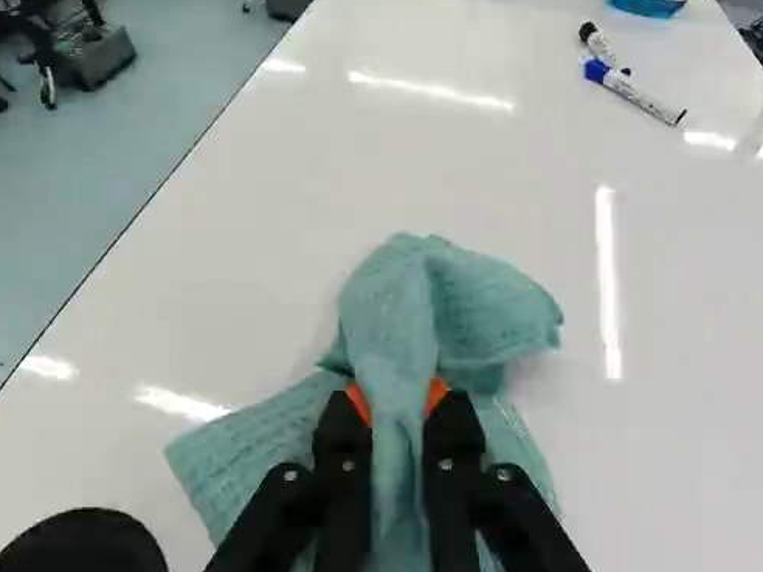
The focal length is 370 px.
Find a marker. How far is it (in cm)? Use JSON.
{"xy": [599, 72], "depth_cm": 40.4}
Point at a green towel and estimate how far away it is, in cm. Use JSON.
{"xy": [464, 320], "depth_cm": 18.5}
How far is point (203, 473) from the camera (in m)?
0.152
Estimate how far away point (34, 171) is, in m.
1.381
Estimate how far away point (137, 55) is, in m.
1.865
